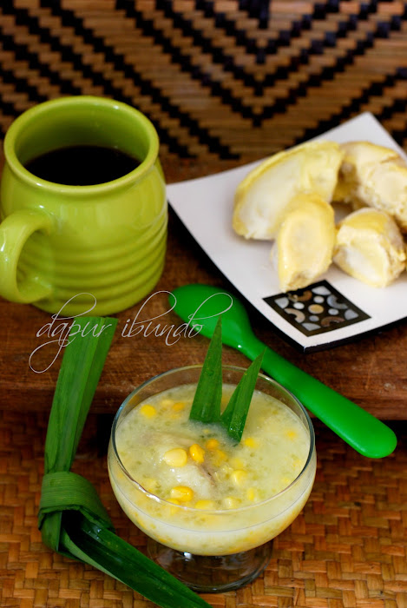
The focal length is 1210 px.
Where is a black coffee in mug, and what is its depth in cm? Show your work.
Position in the image: (82, 165)
Edges: (25, 167), (139, 162)
Apparent size = √((139 − 25)² + (167 − 162)²) = 114 px
Real size ≈ 6.1 cm
Depth = focal length × real size / apparent size = 1210 × 6.1 / 114 = 64.7 cm
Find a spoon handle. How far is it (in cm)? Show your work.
Position in the image: (329, 406)
Edges: (242, 346), (391, 451)
Apparent size = √((391 − 242)² + (451 − 346)²) = 182 px
Real size ≈ 8.8 cm
Depth = focal length × real size / apparent size = 1210 × 8.8 / 182 = 58.5 cm
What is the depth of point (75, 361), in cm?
58.3
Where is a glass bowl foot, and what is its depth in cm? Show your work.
Position in the image: (212, 566)
Edges: (148, 556), (263, 570)
Apparent size = √((263 − 148)² + (570 − 556)²) = 116 px
Real size ≈ 5.6 cm
Depth = focal length × real size / apparent size = 1210 × 5.6 / 116 = 58.4 cm
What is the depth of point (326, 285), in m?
0.67
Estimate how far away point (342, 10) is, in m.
0.76
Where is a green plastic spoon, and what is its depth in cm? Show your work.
Position in the image: (282, 369)
Edges: (178, 287), (390, 452)
Apparent size = √((390 − 178)² + (452 − 287)²) = 269 px
Real size ≈ 13.5 cm
Depth = focal length × real size / apparent size = 1210 × 13.5 / 269 = 60.7 cm
